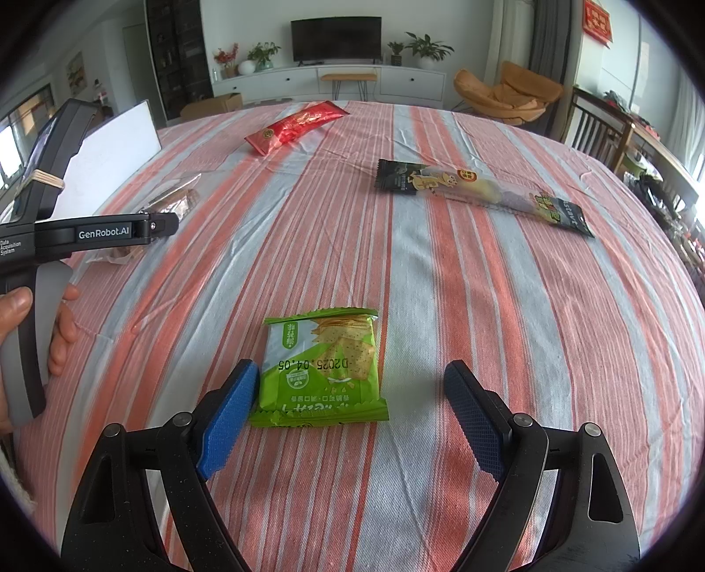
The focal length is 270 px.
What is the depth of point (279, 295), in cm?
14.9
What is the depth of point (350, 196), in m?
0.21
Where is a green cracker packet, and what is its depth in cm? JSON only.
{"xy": [324, 368], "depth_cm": 11.1}
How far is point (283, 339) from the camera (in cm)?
12.2
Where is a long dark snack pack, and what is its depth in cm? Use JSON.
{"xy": [480, 194], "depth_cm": 19.9}
